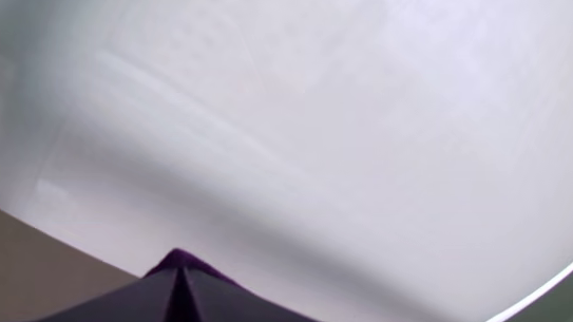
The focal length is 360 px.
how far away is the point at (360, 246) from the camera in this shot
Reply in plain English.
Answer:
I'd estimate 59.2 cm.
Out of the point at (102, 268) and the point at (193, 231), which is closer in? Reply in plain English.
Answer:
The point at (102, 268) is the nearer one.
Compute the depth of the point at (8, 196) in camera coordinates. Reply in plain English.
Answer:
Approximately 40.2 cm.
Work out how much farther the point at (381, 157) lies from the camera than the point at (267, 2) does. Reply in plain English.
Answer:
Just about 15.0 cm.
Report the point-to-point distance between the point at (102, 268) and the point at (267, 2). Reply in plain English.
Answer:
36.6 cm
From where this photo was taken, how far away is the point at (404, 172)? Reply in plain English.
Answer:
That's 49.3 cm.
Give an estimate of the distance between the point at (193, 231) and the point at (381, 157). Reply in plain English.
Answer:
Best guess: 28.2 cm.
